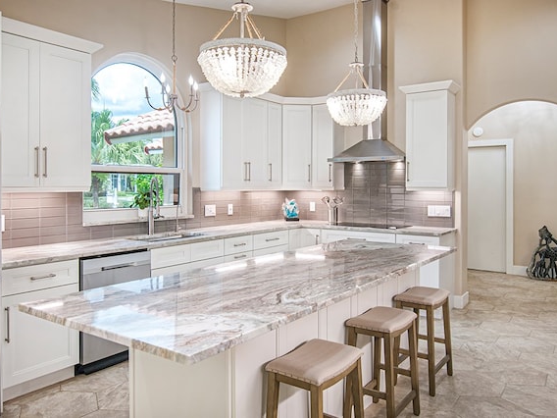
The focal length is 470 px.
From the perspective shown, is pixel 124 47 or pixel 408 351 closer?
pixel 408 351

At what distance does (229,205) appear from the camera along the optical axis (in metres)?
5.50

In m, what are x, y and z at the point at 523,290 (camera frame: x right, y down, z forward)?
(3.18, 1.07, 6.19)

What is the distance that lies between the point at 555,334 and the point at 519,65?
274cm

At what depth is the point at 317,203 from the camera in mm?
6211

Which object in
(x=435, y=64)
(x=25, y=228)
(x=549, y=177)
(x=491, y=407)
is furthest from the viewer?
(x=549, y=177)

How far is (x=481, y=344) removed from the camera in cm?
413

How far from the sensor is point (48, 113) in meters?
3.37

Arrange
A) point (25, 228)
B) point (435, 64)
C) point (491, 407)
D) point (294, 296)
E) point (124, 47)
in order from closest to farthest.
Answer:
point (294, 296), point (491, 407), point (25, 228), point (124, 47), point (435, 64)

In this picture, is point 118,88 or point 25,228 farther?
point 118,88

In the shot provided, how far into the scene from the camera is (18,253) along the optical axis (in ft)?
10.5

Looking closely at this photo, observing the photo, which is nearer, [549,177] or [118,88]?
[118,88]

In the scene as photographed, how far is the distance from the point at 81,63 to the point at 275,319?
9.30ft

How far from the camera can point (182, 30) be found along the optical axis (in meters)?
4.90

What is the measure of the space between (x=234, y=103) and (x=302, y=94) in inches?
59.8

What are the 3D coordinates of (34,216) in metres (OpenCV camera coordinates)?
(-1.87, 0.06, 3.59)

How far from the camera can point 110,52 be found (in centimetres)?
418

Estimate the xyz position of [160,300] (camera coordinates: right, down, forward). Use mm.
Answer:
(-492, 381, 1956)

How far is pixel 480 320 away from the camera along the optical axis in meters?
4.86

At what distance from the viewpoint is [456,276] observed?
17.3 ft

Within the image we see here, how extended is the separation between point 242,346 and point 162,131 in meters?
3.36

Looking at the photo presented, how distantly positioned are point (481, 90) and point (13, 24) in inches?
178

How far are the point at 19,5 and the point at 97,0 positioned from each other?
72 cm
